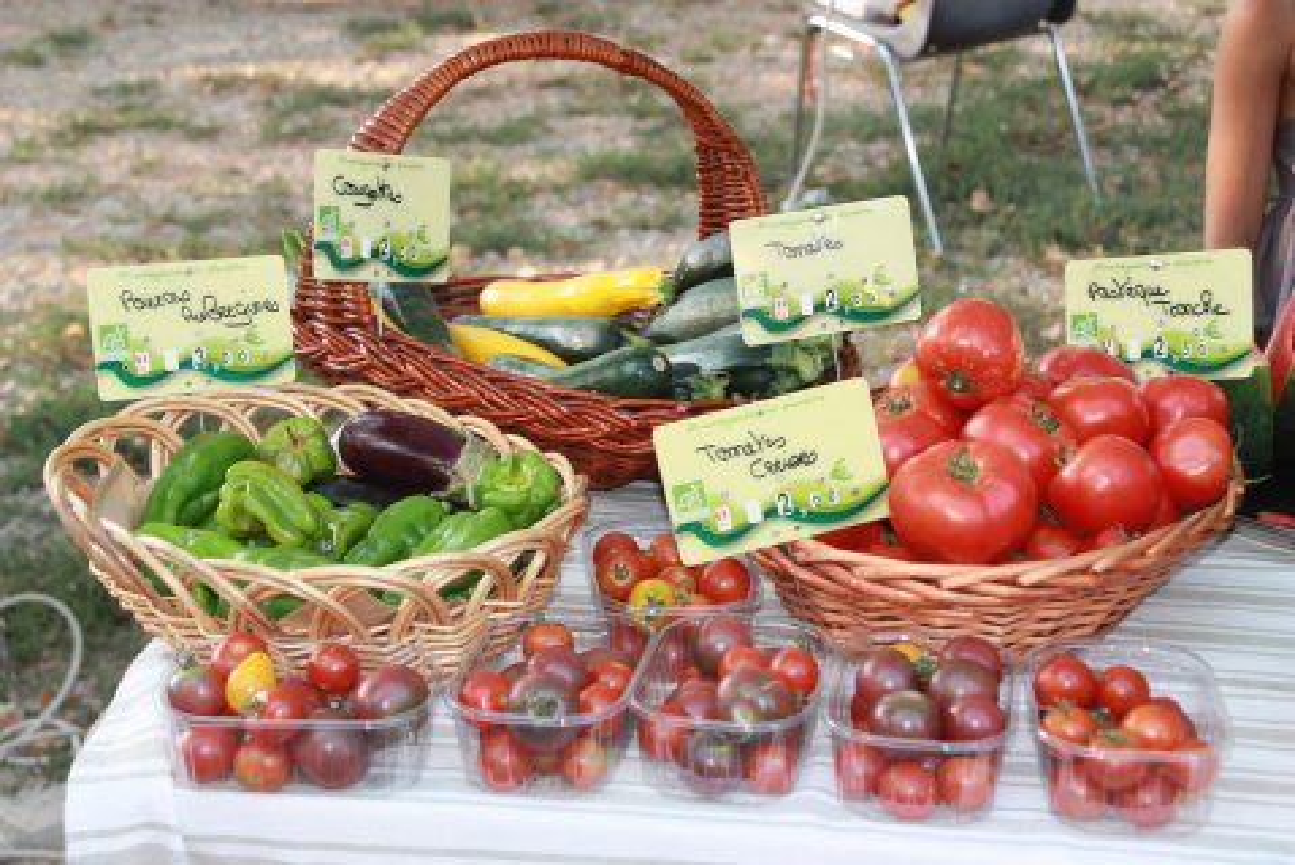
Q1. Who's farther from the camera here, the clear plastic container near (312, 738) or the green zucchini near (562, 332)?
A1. the green zucchini

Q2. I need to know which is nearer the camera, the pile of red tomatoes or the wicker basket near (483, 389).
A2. the pile of red tomatoes

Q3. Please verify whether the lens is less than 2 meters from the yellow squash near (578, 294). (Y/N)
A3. Y

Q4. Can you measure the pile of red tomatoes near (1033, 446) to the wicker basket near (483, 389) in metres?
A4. 0.367 meters

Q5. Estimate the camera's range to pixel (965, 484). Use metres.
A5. 1.067 meters

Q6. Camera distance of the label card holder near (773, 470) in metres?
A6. 1.080 meters

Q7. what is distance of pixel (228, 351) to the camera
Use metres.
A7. 1.228 meters

